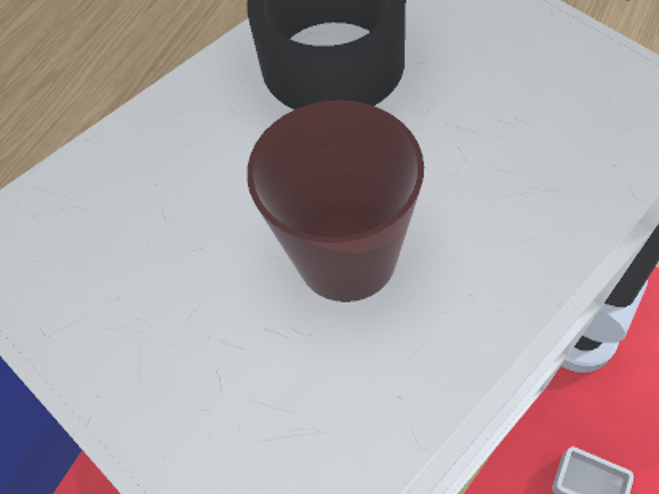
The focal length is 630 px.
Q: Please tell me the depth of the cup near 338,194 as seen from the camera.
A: I'd estimate 35.6cm.
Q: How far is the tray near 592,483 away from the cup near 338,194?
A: Around 69.5cm.
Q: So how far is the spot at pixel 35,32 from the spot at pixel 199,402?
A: Around 238.1cm.
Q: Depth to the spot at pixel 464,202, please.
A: The camera is 37.3cm from the spot at pixel 464,202.
